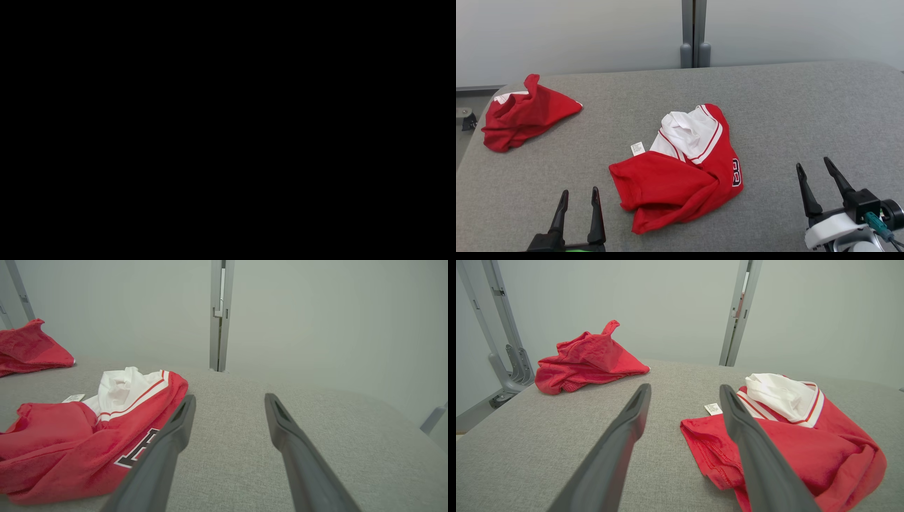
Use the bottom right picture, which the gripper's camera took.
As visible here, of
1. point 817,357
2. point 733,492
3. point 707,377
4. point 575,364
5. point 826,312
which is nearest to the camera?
point 733,492

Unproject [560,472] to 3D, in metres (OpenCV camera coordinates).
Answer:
(-0.144, 0.111, 0.200)

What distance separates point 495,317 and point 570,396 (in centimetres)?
82.4

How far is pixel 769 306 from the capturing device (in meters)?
0.69

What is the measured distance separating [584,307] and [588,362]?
53.9cm

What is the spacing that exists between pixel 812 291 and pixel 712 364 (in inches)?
19.22

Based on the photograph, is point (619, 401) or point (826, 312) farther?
point (826, 312)

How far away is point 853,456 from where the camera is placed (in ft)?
0.58

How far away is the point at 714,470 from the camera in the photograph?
0.616 feet

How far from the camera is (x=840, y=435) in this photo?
8.40 inches

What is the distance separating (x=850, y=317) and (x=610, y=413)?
983 mm

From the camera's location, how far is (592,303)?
2.328 ft

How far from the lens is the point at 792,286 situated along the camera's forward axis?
0.65 m

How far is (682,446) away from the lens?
240mm

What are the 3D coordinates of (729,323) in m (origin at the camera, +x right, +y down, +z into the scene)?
(0.213, -0.242, 0.728)

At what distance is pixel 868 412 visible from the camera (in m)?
0.35

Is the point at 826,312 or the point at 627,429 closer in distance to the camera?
the point at 627,429

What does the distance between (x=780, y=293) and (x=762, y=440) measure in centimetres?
78.5

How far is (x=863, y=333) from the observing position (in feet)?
2.34

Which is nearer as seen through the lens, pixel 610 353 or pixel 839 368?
pixel 610 353

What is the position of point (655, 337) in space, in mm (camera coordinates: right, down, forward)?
(-108, -194, 768)

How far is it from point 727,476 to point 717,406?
0.464ft

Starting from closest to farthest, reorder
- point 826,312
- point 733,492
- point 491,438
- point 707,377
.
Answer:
point 733,492
point 491,438
point 707,377
point 826,312
